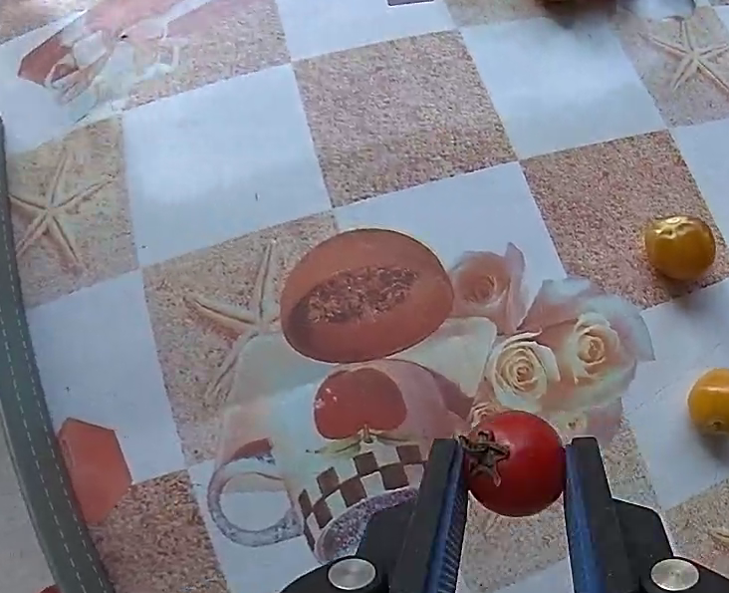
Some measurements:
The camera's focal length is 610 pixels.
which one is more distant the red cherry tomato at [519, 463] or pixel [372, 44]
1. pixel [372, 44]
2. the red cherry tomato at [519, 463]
1
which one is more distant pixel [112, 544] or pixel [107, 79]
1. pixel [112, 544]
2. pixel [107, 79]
2
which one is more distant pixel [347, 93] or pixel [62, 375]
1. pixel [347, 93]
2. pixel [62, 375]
1
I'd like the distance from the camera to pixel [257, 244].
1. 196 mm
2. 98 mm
1
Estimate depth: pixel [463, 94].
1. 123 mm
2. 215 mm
2
